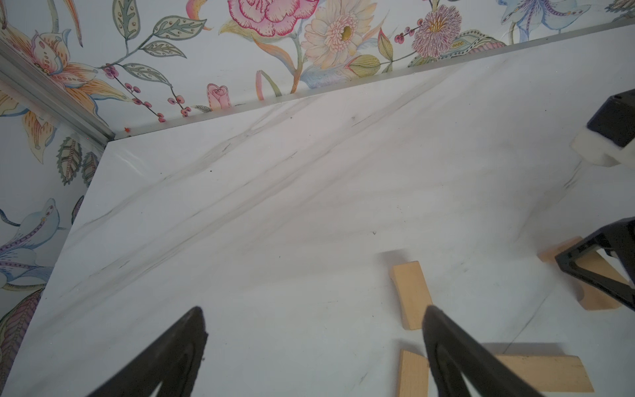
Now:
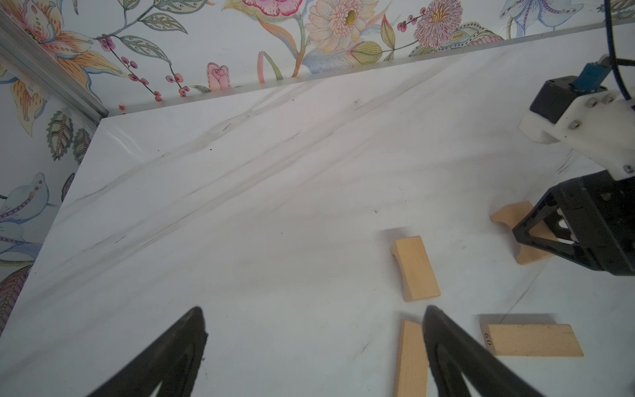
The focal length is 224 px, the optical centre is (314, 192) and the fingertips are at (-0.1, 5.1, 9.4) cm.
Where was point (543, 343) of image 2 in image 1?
[550, 377]
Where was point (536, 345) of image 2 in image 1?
[542, 379]
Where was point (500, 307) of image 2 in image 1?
[504, 335]
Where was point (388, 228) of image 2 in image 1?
[386, 250]
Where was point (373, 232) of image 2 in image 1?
[371, 254]
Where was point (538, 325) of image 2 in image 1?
[545, 357]
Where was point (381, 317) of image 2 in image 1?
[379, 346]
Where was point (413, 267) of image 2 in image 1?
[411, 294]
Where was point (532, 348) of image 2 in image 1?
[539, 382]
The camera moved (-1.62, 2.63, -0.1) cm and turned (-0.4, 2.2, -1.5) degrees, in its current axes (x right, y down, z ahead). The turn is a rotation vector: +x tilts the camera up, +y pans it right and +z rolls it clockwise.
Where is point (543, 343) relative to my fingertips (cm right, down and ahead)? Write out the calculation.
In image 1: (550, 377)
Lens distortion: small
Without the rotation = (550, 377) rotated by (0.4, -2.2, 1.5) degrees = (527, 373)
Disparity in y = 373 - 343 = 30 px
Pixels from centre = 373 - 192 = 181 px
Depth = (focal length * move down - pixels from centre * move ahead) / disparity = (224 * 2.63 - 181 * (-0.1)) / 30 = (589.12 - (-18.1)) / 30 = 607.22 / 30 = 20.2 cm
Right of the camera ~ 20.8 cm
Down from the camera ~ 12.8 cm
From the fingertips = (right, down, depth) - fingertips = (20.8, 12.8, 20.2) - (-0.1, 5.1, 9.4) = (20.9, 7.7, 10.8) cm
If I closed now, would that point be between the fingertips? no
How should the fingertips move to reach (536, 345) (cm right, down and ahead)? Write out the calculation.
In image 1: (542, 379)
Lens distortion: small
Without the rotation = (542, 379) rotated by (0.4, -2.2, 1.5) degrees = (519, 375)
Disparity in y = 375 - 345 = 30 px
Pixels from centre = 375 - 192 = 183 px
Depth = (focal length * move down - pixels from centre * move ahead) / disparity = (224 * 2.63 - 183 * (-0.1)) / 30 = (589.12 - (-18.3)) / 30 = 607.42 / 30 = 20.2 cm
Right of the camera ~ 20.1 cm
Down from the camera ~ 13.0 cm
From the fingertips = (right, down, depth) - fingertips = (20.1, 13.0, 20.2) - (-0.1, 5.1, 9.4) = (20.2, 7.9, 10.8) cm
If I closed now, would that point be between the fingertips? no
